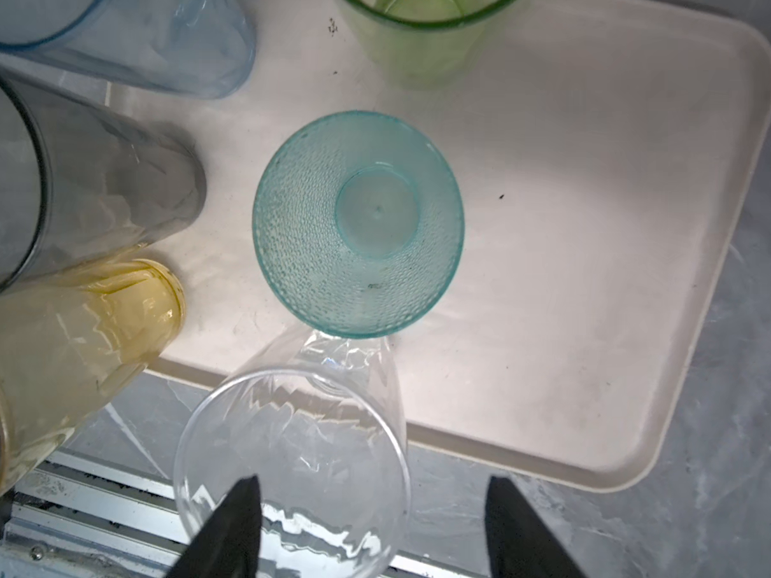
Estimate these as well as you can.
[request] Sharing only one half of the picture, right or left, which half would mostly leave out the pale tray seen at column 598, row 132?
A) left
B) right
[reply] A) left
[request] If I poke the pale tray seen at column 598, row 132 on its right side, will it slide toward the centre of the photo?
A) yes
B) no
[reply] A) yes
